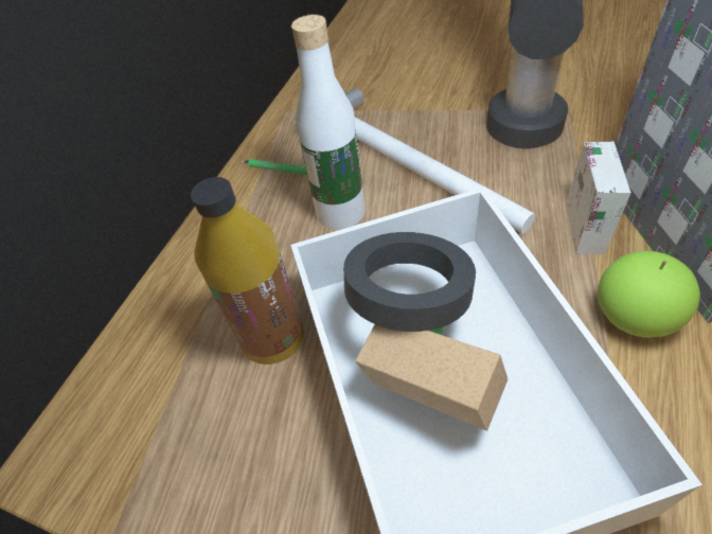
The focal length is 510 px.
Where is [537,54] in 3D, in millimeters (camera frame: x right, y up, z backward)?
(199, 233, -571)

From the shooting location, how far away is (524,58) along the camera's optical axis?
0.594m

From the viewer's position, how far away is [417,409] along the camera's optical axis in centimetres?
45.3

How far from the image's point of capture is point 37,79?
0.590 m

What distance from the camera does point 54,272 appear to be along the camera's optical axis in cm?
66.7

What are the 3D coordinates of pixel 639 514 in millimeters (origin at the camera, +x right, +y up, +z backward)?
(188, -165, -350)

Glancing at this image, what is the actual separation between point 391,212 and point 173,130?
0.440 m

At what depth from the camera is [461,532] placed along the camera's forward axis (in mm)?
389

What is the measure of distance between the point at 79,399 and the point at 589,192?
53.8 centimetres

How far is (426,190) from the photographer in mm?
633

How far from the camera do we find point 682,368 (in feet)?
1.504

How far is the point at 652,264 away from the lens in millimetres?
444

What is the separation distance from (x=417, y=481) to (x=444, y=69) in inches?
24.49

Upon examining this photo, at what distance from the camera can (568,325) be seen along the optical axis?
0.423 m

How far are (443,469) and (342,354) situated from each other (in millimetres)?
139

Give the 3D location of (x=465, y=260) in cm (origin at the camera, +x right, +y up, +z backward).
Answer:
(9.5, 0.6, -45.0)

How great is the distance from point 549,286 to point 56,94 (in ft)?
1.996

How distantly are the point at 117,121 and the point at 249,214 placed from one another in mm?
444
